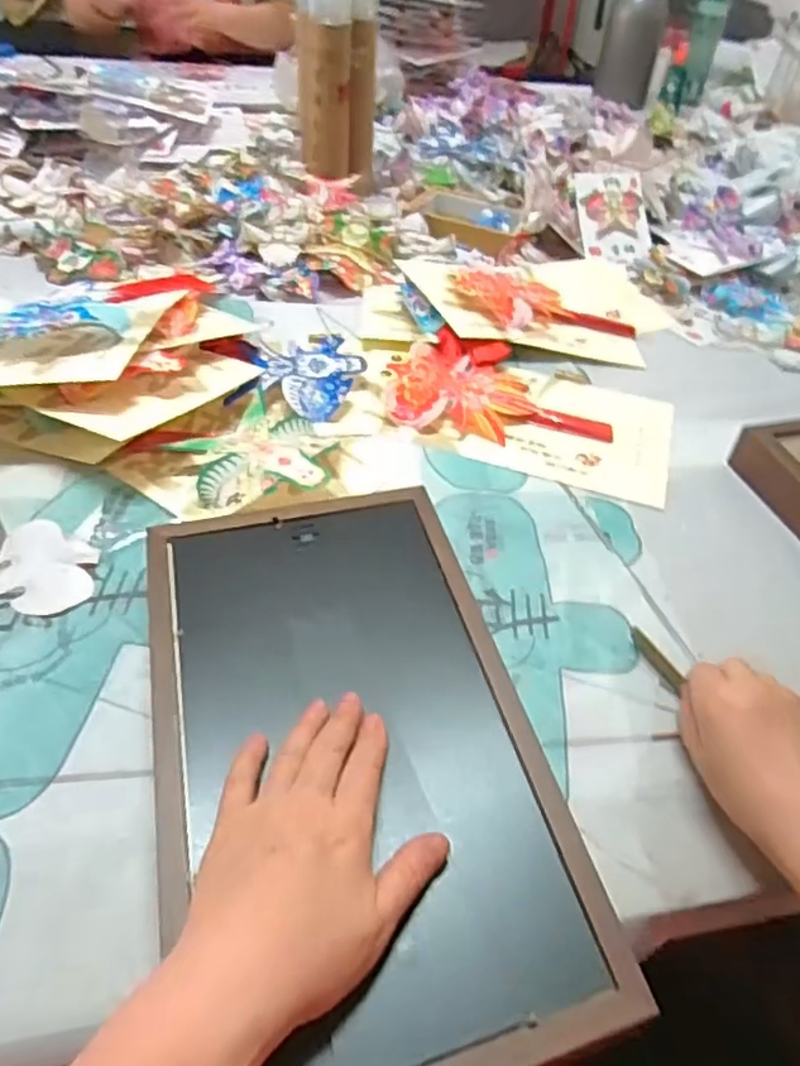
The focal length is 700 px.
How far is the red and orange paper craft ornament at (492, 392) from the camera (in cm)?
71.2
